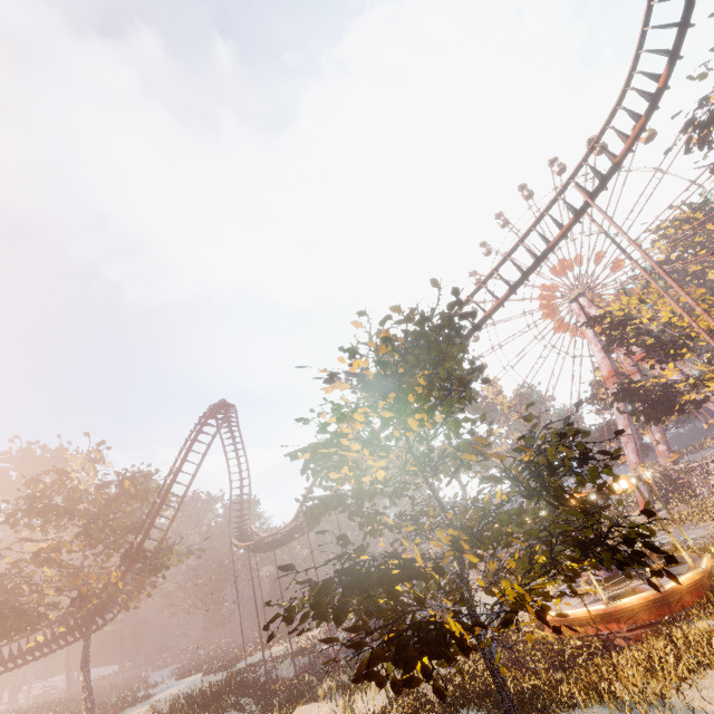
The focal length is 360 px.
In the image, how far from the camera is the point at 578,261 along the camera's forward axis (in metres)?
52.5

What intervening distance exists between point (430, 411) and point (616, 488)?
13854mm

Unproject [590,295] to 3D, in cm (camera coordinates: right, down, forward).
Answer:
(3233, -856, 4938)

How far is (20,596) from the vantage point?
86.4 feet

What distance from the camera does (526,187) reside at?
59.3m

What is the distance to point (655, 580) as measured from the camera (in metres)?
13.2

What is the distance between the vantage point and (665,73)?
50.5ft

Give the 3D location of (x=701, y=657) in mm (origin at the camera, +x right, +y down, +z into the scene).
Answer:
(7600, 6639, 7883)

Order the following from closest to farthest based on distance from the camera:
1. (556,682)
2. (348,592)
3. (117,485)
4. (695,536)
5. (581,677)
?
(348,592)
(581,677)
(556,682)
(695,536)
(117,485)

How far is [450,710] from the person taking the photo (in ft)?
36.9

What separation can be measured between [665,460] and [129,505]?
203 ft

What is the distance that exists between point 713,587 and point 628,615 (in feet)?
12.5

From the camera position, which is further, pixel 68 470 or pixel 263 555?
pixel 263 555

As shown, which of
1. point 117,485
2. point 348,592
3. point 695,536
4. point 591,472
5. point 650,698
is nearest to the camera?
point 348,592

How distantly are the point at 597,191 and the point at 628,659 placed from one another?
18.0m

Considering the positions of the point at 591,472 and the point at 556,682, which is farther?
the point at 556,682

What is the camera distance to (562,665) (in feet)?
42.2

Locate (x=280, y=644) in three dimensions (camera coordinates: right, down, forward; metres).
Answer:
(-8.83, 33.19, 41.25)

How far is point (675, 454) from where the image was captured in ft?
139

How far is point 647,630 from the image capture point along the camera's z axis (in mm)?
11812

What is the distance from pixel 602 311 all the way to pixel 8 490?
92.1m

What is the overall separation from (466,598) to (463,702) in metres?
10.1

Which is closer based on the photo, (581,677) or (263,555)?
(581,677)
